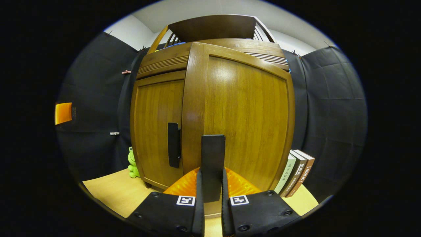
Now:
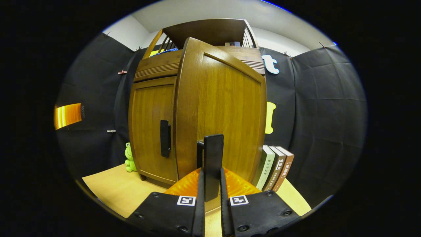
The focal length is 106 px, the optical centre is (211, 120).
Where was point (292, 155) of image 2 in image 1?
[312, 159]
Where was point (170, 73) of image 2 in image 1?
[178, 67]
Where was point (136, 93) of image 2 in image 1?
[138, 91]
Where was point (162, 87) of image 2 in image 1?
[170, 83]
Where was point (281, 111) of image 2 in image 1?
hidden
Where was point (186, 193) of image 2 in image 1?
on the gripper
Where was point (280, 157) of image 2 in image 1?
[301, 162]
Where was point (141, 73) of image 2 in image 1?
[145, 69]
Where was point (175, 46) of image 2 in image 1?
[182, 41]
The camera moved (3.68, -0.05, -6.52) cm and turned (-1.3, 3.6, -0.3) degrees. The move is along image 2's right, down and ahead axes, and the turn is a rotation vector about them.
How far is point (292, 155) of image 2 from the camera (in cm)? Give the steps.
In image 1: (312, 159)
Lens distortion: too large to triangulate
Depth by eye ≈ 35.0 cm
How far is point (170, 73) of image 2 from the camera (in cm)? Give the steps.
In image 1: (178, 67)
Lens distortion: too large to triangulate
Depth by eye ≈ 34.1 cm
